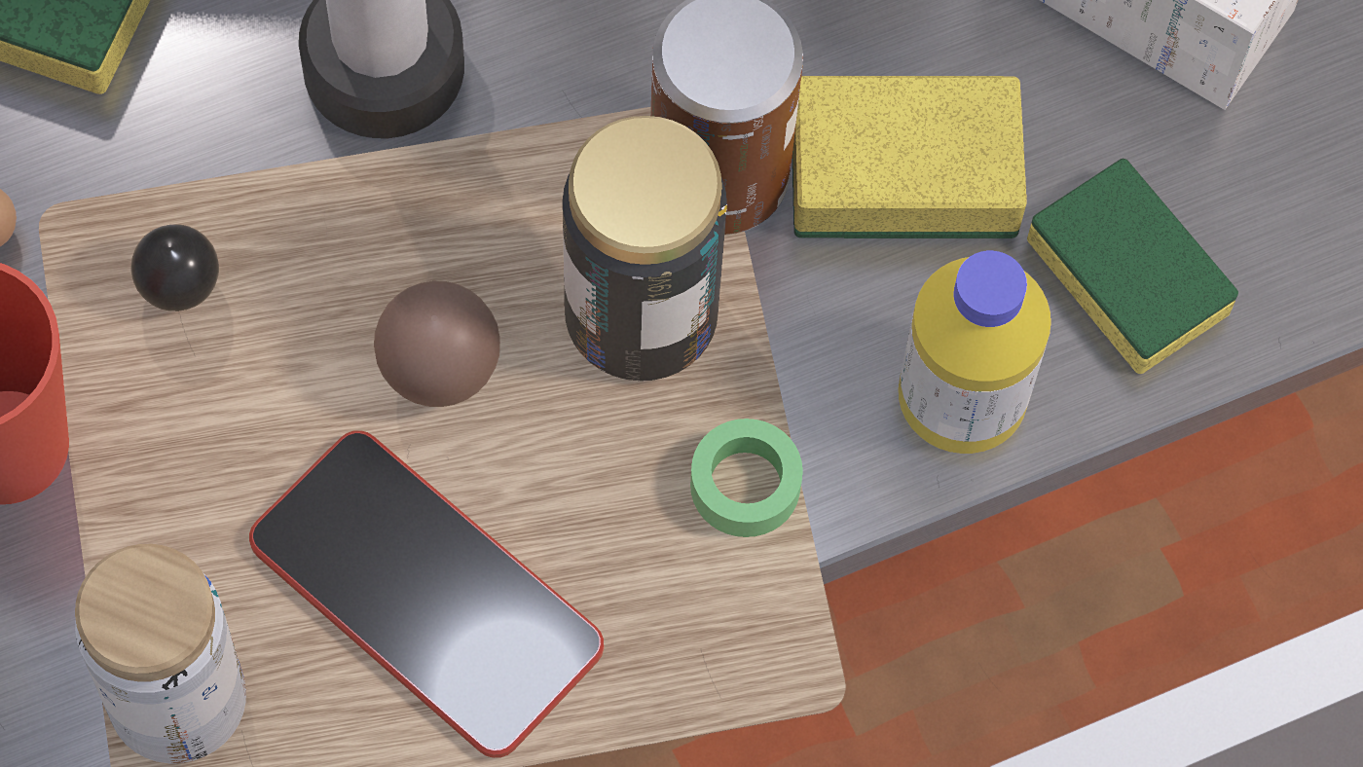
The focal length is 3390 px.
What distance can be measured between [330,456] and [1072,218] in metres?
0.36

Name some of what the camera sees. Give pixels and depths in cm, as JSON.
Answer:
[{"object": "can", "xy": [733, 95], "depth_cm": 147.1}]

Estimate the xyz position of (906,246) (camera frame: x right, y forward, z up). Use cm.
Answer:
(10.5, 158.0, 6.4)

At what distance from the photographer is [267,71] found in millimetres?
1608

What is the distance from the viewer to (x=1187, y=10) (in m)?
1.56

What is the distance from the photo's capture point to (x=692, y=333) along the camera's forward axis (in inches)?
59.60

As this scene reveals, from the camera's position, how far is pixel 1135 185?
1568mm

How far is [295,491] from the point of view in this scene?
59.68 inches

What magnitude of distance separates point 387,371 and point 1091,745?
0.68m

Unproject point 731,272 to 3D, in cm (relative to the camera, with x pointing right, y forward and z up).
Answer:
(2.3, 157.2, 5.2)

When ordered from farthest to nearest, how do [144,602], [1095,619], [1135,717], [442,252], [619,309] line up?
[1095,619] > [442,252] > [619,309] > [144,602] > [1135,717]

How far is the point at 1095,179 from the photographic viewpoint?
156.9 centimetres

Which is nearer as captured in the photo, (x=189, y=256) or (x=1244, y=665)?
(x=1244, y=665)

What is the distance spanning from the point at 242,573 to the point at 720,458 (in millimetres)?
220

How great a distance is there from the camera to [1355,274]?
1.58 metres

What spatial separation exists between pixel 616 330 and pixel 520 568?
115 mm

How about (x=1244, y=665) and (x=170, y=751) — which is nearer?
(x=1244, y=665)

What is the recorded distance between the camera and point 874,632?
2455mm
